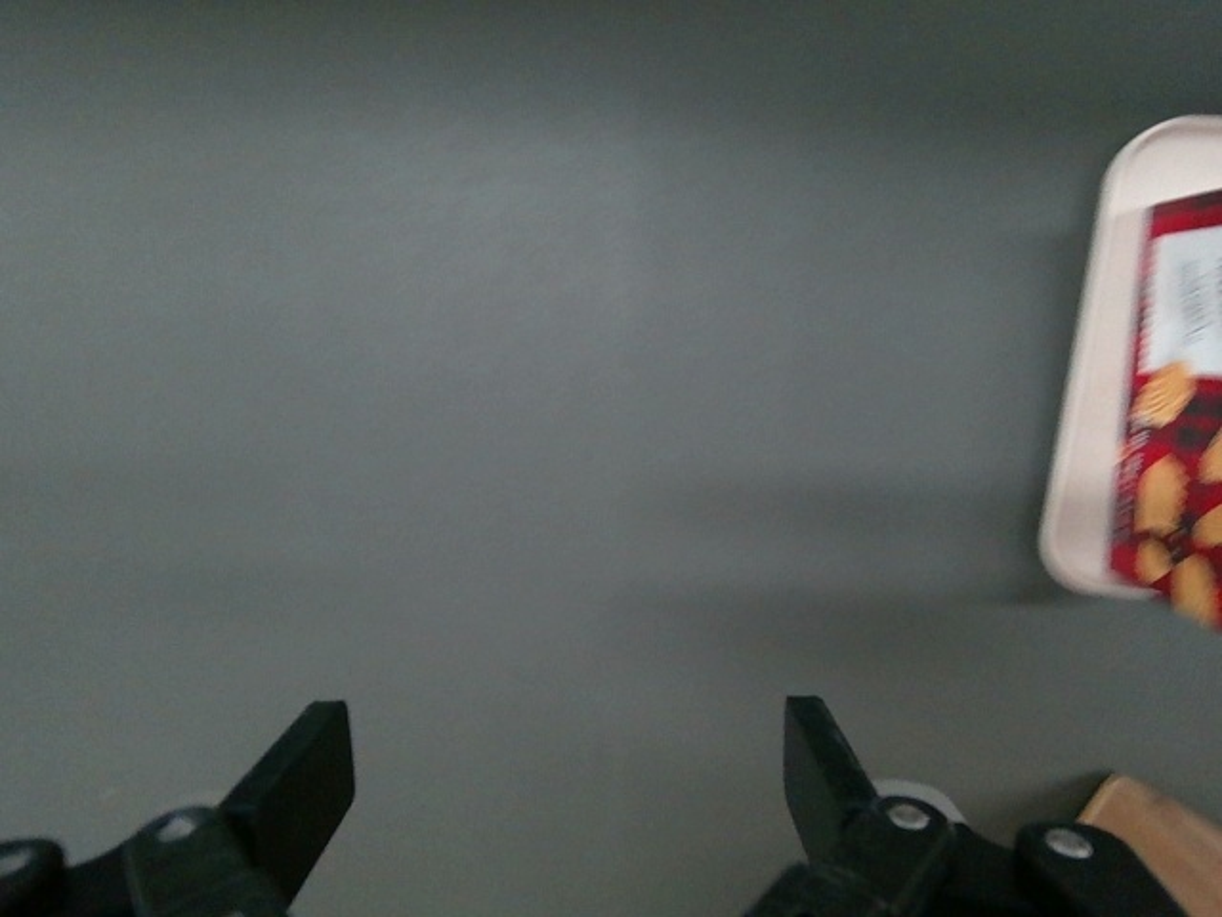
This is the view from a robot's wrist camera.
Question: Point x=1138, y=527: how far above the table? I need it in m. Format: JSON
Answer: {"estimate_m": 0.022}

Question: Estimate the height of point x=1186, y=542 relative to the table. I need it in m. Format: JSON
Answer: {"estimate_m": 0.055}

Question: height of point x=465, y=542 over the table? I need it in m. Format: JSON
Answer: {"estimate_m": 0.000}

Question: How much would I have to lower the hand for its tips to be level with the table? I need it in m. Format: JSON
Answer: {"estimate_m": 0.306}

